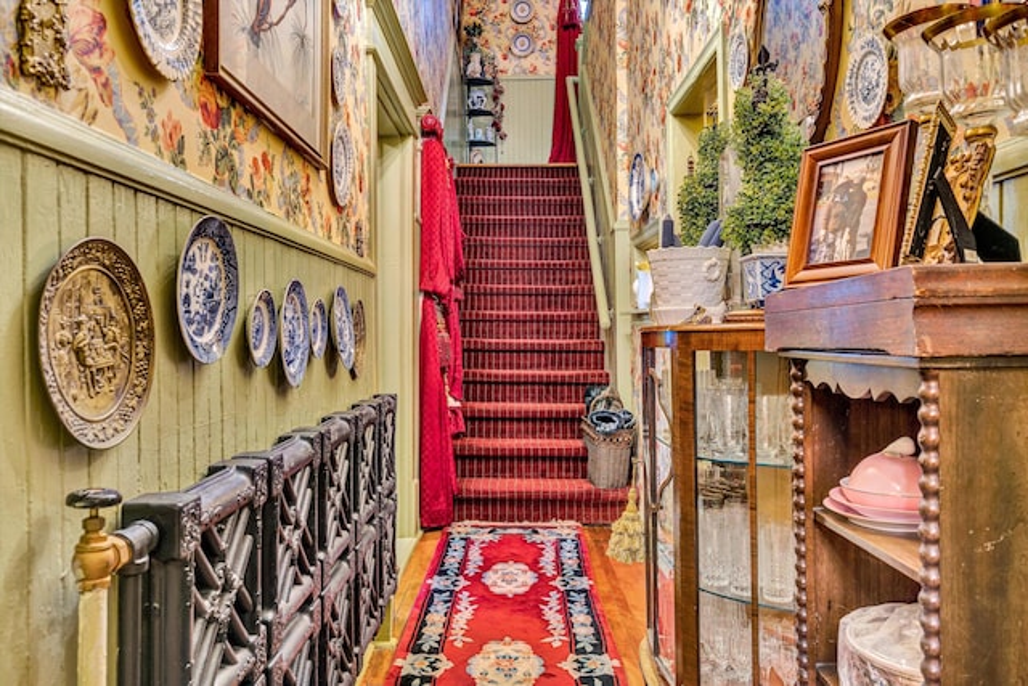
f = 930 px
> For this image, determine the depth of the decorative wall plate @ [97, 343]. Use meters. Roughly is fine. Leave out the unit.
1.4
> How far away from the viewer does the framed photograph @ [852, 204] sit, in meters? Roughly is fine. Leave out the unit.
1.6
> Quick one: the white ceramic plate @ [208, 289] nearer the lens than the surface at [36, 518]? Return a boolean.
False
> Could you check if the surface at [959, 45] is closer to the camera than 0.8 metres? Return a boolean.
False
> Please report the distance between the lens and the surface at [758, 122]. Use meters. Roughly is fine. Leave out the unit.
2.4
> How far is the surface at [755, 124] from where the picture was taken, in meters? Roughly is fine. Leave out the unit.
2.4
